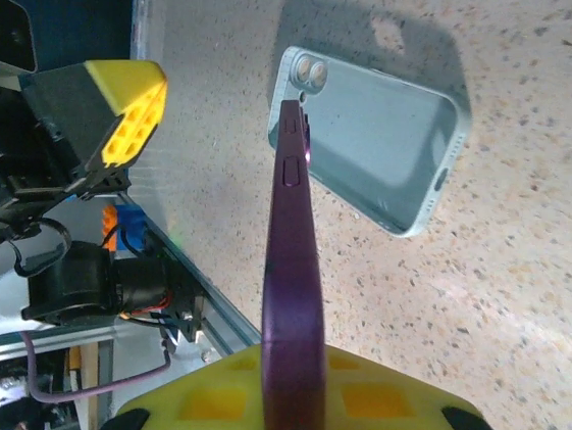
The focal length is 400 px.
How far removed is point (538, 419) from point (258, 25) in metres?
0.317

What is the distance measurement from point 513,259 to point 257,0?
279 mm

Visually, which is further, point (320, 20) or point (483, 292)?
point (320, 20)

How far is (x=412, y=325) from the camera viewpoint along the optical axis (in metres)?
0.209

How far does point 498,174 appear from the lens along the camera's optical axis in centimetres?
17.0

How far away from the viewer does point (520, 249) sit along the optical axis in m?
0.163

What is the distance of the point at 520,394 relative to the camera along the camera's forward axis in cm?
16.5

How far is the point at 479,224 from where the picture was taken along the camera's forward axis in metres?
0.178

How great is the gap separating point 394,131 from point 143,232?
0.480 m

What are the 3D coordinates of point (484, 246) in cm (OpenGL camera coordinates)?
(8.8, -1.4, -17.6)

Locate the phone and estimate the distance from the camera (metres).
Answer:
[293, 264], 0.063 metres

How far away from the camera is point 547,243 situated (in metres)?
0.155

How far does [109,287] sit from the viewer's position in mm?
434

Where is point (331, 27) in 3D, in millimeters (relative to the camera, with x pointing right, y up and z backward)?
(29, 119, -253)

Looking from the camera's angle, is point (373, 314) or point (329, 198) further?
point (329, 198)

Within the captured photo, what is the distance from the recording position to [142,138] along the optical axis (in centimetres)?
25.5

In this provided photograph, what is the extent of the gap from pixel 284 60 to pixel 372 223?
0.134 metres

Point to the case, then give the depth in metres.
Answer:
(378, 138), 0.224 metres

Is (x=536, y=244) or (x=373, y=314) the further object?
(x=373, y=314)
